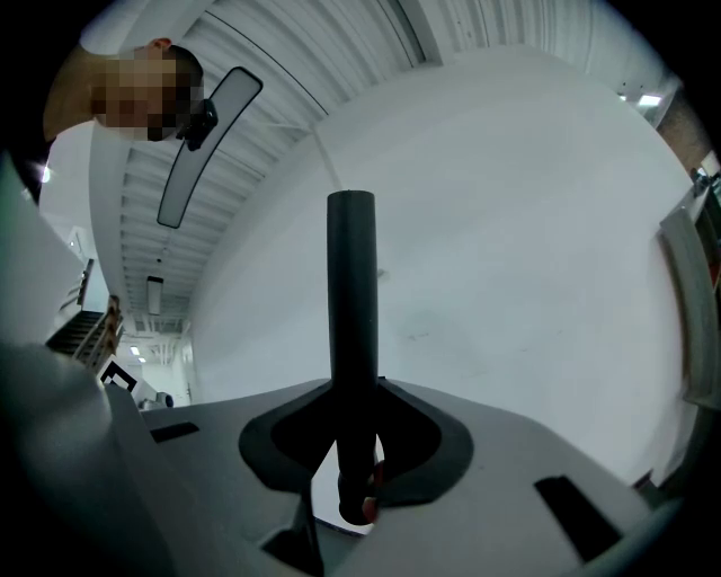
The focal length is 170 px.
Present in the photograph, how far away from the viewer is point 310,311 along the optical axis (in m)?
0.686

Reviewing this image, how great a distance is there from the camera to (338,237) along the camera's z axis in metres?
0.089

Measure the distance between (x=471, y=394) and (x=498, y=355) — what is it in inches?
5.07

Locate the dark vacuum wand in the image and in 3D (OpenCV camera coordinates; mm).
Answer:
(352, 283), at (-5, -3, 90)

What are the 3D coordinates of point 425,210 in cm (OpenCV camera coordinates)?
(21.2, -25.7, 51.0)

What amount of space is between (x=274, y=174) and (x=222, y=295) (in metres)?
1.108

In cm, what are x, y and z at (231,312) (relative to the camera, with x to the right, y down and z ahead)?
(-96.9, 18.2, 109.2)

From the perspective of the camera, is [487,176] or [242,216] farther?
[242,216]

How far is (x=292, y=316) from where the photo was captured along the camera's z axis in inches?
29.01

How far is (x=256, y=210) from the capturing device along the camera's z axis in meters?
1.142

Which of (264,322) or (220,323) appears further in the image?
(220,323)

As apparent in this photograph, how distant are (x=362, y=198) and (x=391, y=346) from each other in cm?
48.3

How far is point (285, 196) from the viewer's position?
0.943 m

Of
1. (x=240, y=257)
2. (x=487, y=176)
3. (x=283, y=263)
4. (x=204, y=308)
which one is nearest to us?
(x=487, y=176)

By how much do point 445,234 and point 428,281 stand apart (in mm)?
151

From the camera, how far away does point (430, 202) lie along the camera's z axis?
0.503m

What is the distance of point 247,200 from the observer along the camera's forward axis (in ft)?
4.282

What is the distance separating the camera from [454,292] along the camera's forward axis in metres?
0.438
